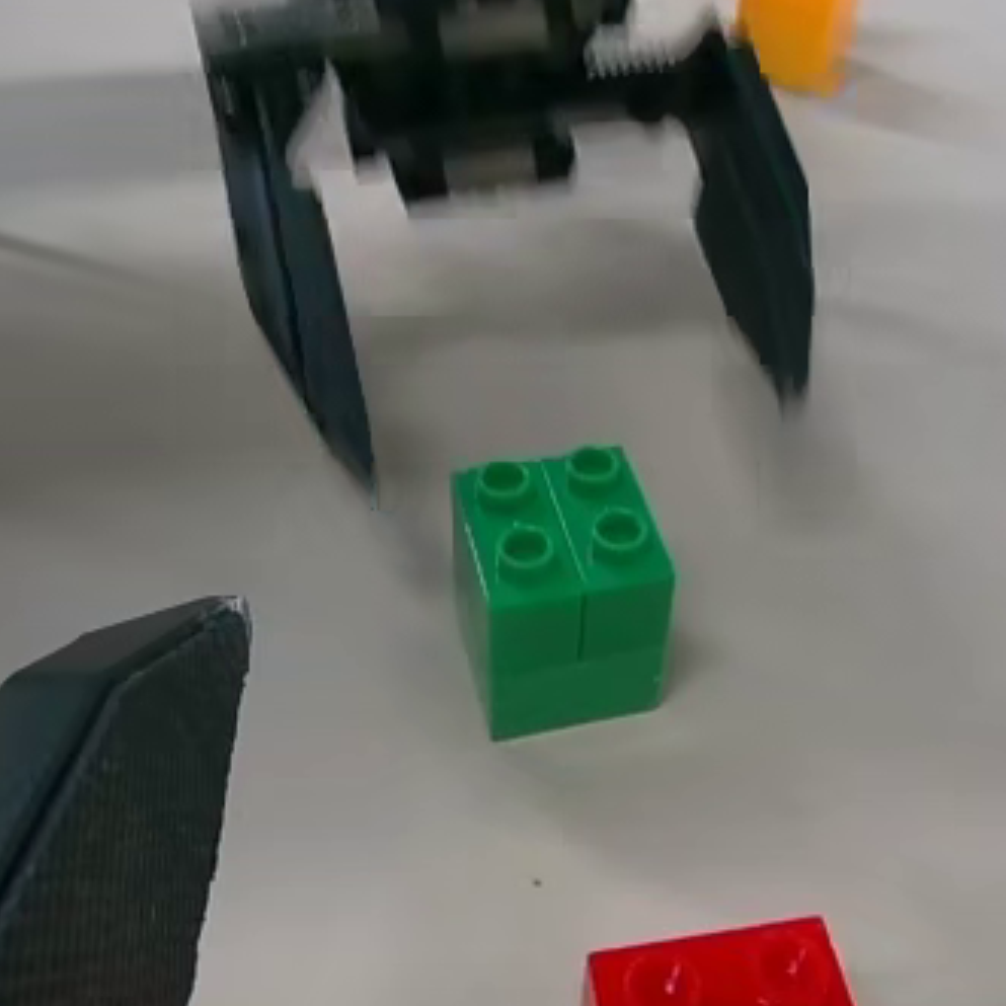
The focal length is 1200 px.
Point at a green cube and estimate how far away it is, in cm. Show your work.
Position in the image: (560, 557)
Endpoints: (541, 463), (590, 719)
Apparent size = √((590 − 541)² + (719 − 463)²) = 261 px
Physical size ≈ 4.6 cm
Distance from the camera = focal length × physical size ÷ apparent size = 1200 × 4.6 ÷ 261 = 21.1 cm
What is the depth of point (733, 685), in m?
0.218
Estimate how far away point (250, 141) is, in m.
0.226
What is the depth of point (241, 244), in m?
0.225
